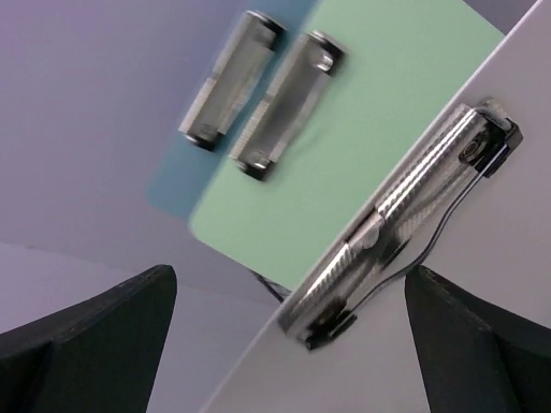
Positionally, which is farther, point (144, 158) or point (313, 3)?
point (144, 158)

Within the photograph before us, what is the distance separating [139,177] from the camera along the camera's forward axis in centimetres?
37.9

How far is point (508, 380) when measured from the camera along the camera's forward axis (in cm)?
7.0

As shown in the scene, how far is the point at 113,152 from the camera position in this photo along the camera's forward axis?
0.360m

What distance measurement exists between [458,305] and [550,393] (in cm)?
4.1

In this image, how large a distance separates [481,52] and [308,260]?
16.9 cm

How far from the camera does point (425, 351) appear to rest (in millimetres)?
122

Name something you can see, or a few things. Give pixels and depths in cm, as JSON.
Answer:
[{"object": "blue clipboard", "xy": [178, 181], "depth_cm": 30.2}, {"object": "green clipboard", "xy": [388, 94], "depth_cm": 25.3}]

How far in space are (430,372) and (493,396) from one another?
4.3 centimetres

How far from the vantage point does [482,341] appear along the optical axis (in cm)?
8.1

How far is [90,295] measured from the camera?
38.8 centimetres

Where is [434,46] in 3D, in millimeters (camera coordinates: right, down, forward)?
(93, -93, 243)

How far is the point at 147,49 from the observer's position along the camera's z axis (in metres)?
0.319

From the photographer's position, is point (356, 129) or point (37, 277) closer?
point (356, 129)

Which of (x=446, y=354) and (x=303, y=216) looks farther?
(x=303, y=216)

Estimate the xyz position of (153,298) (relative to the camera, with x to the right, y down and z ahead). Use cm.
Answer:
(-3.8, 2.9, 13.2)

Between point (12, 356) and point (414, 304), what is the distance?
0.361ft

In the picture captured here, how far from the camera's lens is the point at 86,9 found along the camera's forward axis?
0.295 metres
